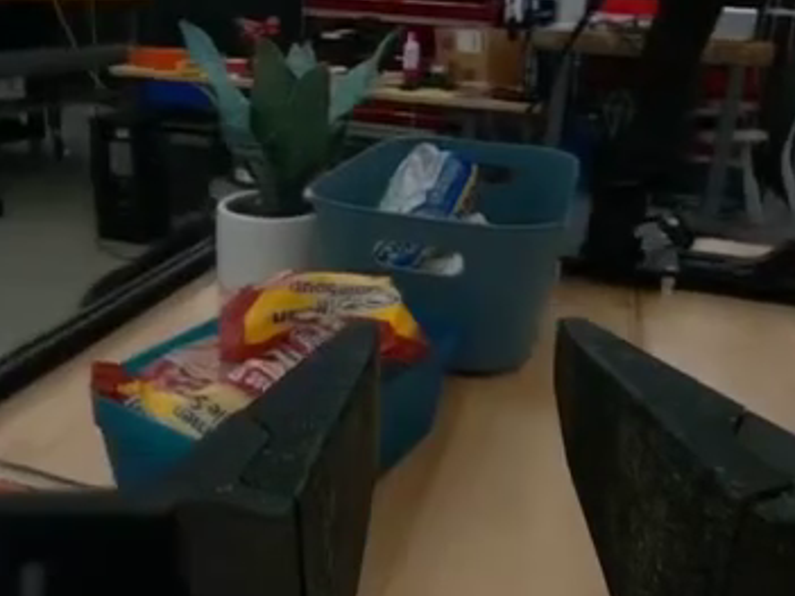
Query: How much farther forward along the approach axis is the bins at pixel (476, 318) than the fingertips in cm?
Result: 35.9 centimeters
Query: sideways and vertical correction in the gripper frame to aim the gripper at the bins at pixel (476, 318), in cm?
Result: right 3.3 centimeters; down 17.6 centimeters
